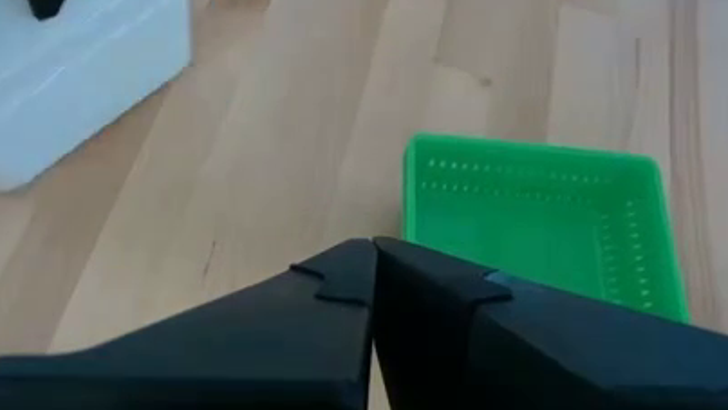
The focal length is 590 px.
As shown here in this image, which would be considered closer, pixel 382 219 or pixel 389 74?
pixel 382 219

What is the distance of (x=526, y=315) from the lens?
6.4 centimetres

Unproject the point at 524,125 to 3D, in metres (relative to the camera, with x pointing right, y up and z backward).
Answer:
(0.123, 0.062, -0.460)

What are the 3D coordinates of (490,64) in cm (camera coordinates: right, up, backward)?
(10.2, 11.6, -48.1)

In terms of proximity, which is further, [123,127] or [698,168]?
[698,168]

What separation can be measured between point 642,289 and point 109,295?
328 mm

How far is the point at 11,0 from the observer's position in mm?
280

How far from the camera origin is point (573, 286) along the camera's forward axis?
397 millimetres

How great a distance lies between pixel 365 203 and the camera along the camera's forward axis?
0.41 meters

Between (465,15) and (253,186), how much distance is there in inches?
9.48

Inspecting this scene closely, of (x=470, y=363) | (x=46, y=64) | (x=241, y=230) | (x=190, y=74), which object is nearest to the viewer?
(x=470, y=363)

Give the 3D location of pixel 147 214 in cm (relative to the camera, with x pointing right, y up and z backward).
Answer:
(-14.7, -0.6, -38.7)

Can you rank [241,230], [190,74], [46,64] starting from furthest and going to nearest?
[190,74] → [241,230] → [46,64]

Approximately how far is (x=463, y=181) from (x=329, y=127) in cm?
10.9

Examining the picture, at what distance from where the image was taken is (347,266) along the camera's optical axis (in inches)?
3.37

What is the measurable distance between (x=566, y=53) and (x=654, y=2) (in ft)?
0.38

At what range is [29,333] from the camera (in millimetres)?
346

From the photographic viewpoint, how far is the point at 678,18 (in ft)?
1.74

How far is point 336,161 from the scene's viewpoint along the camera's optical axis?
1.390 ft

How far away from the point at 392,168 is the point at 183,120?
0.519 feet

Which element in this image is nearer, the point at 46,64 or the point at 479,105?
the point at 46,64

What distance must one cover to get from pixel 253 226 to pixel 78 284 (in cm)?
11.7

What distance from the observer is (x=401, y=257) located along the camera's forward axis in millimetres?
94
